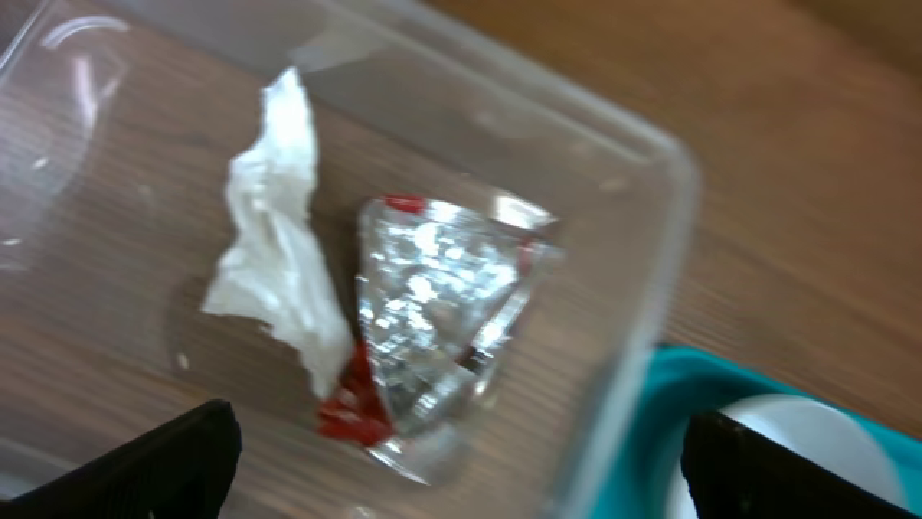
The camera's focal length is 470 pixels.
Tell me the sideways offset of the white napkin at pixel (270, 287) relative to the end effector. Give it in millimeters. 86 millimeters left.
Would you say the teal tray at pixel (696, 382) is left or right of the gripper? Right.
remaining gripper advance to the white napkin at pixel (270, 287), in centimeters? Approximately 11.2 centimeters.
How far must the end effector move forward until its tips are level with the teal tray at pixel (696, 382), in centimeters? Approximately 13.1 centimeters.
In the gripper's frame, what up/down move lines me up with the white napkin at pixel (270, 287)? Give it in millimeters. 31 millimeters down.
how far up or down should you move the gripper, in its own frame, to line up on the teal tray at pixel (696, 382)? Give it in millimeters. 101 millimeters down.
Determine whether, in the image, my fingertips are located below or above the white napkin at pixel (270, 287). Below.
